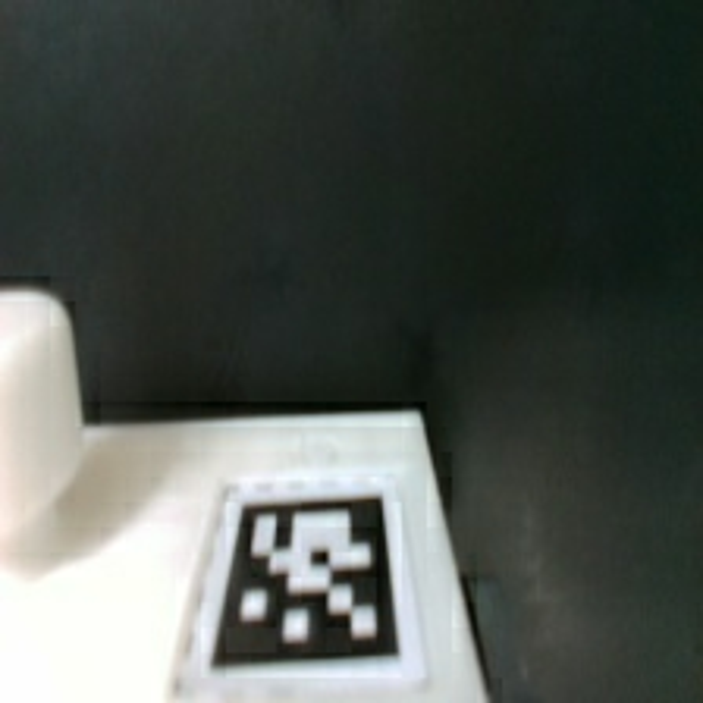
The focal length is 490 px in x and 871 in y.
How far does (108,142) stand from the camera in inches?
3.36

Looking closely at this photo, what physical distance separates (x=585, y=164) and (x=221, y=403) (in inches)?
2.79

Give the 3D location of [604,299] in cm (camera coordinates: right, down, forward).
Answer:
(4.6, -0.5, 9.3)

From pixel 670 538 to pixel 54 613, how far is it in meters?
0.111

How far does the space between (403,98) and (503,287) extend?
2.7 centimetres

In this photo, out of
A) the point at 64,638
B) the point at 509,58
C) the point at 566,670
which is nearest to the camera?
the point at 64,638

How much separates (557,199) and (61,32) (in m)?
0.087

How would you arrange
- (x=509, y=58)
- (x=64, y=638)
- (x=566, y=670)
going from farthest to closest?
(x=566, y=670) → (x=509, y=58) → (x=64, y=638)

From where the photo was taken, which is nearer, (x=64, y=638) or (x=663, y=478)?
(x=64, y=638)

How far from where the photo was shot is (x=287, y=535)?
7.1 cm

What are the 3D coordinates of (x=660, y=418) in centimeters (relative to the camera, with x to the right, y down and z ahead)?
(6.0, 0.8, 9.8)

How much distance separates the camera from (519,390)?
96 millimetres

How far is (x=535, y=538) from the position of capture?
10.1 cm

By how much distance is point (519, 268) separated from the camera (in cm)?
9.2

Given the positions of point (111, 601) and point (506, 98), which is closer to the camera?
point (111, 601)

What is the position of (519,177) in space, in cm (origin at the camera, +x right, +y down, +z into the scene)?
(2.9, -1.7, 8.9)

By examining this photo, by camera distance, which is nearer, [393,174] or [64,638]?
[64,638]

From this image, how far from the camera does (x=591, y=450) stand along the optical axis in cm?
9.9

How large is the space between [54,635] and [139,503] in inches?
0.67

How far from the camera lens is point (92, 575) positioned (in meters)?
0.068

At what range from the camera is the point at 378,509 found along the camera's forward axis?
7.5 cm

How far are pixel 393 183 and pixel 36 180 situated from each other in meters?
0.062

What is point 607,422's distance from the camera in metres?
0.098
